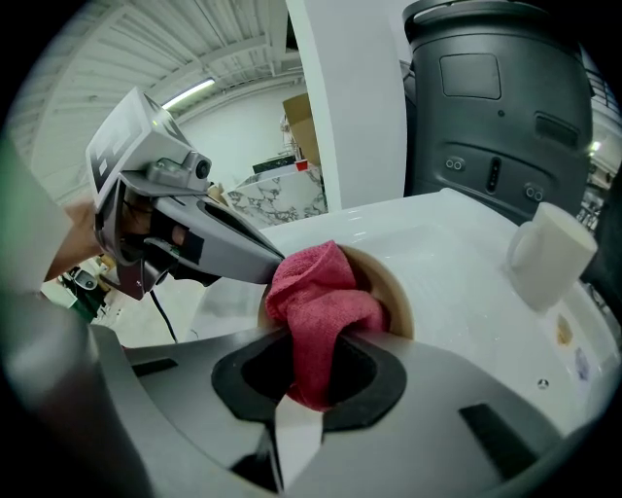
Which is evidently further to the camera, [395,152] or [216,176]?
[216,176]

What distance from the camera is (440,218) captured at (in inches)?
8.07

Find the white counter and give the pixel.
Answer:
[457, 253]

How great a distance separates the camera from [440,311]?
14.7cm

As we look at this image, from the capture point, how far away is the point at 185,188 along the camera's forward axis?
95mm

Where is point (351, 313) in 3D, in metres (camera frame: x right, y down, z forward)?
(0.023, 0.040, 0.082)

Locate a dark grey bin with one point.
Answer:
[496,107]

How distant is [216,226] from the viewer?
0.290 ft

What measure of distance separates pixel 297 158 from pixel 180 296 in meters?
0.91

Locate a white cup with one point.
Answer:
(549, 253)

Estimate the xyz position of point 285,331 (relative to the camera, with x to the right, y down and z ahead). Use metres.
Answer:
(-0.017, 0.052, 0.083)

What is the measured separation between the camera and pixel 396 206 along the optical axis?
0.23m

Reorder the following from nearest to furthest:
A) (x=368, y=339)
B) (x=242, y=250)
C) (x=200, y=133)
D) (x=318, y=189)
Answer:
(x=368, y=339) → (x=242, y=250) → (x=318, y=189) → (x=200, y=133)

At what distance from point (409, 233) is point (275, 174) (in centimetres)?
103.6

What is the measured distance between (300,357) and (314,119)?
65.1 cm

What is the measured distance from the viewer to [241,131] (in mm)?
2596

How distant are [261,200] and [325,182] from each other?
1.108 feet

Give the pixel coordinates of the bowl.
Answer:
(394,298)

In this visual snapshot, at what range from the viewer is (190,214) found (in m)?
0.08

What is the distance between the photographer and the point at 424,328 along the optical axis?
0.14m

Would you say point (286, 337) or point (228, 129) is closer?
point (286, 337)
